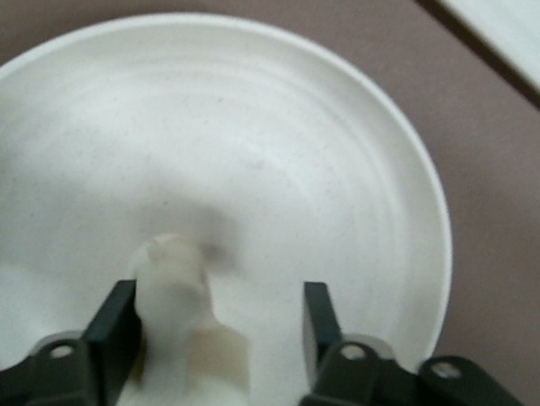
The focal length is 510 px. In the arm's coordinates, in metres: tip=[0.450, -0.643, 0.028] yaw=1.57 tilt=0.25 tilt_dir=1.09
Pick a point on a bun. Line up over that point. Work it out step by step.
Bun: pixel (171, 312)
Where the gripper would land: (220, 327)
Offset right in the image ≈ -0.016 m
Offset up in the image ≈ 0.019 m
Image right, in the arm's axes = (cos(yaw), sin(yaw)) = (cos(1.57), sin(1.57)) = (0.001, 1.000)
Image up, in the arm's axes = (-sin(yaw), cos(yaw)) = (-1.000, 0.001)
Move = offset right × image right + offset up × image up = -0.016 × (0.001, 1.000) + 0.019 × (-1.000, 0.001) = (-0.019, -0.016) m
Target = tip + move = (0.450, -0.643) + (-0.019, -0.016) = (0.431, -0.659) m
Distance to move = √((-0.019)² + (-0.016)²) = 0.025 m
Lined up to begin with (within 0.02 m)? 0.025 ≥ 0.02, so no
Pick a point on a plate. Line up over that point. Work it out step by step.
Plate: pixel (222, 119)
Where the gripper would land: (220, 327)
Offset right in the image ≈ 0.007 m
Offset up in the image ≈ 0.064 m
Image right, in the arm's axes = (cos(yaw), sin(yaw)) = (cos(1.57), sin(1.57)) = (0.001, 1.000)
Image up, in the arm's axes = (-sin(yaw), cos(yaw)) = (-1.000, 0.001)
Move = offset right × image right + offset up × image up = 0.007 × (0.001, 1.000) + 0.064 × (-1.000, 0.001) = (-0.064, 0.007) m
Target = tip + move = (0.450, -0.643) + (-0.064, 0.007) = (0.386, -0.636) m
Distance to move = √((-0.064)² + 0.007²) = 0.064 m
Lined up to begin with (within 0.02 m)? 0.064 ≥ 0.02, so no
